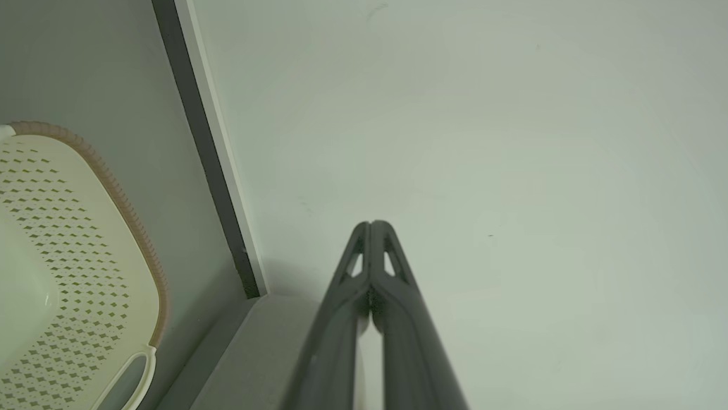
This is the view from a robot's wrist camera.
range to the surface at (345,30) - 34.5 centimetres
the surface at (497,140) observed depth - 39.0 centimetres
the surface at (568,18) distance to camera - 32.9 centimetres
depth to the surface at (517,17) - 33.4 centimetres
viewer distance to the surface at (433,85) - 36.9 centimetres
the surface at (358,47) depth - 35.5 centimetres
